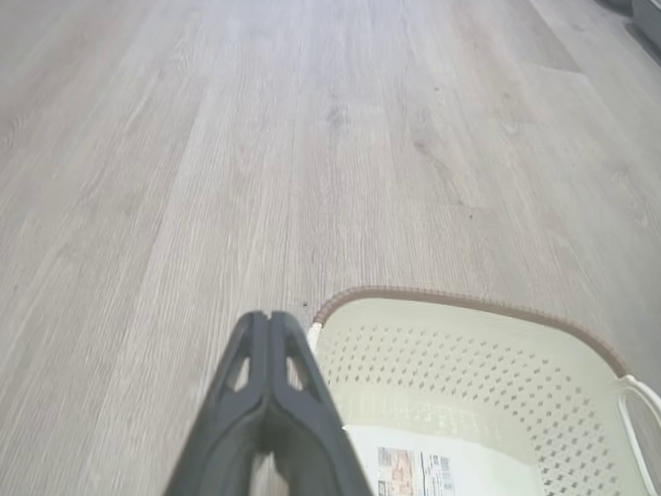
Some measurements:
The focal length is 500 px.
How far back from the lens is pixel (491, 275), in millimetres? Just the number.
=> 767
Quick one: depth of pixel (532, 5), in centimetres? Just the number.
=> 170.5
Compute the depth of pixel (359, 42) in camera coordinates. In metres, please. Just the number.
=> 1.273
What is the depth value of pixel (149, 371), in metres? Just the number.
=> 0.550
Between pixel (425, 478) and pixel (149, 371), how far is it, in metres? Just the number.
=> 0.327
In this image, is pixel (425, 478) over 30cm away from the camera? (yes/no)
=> yes
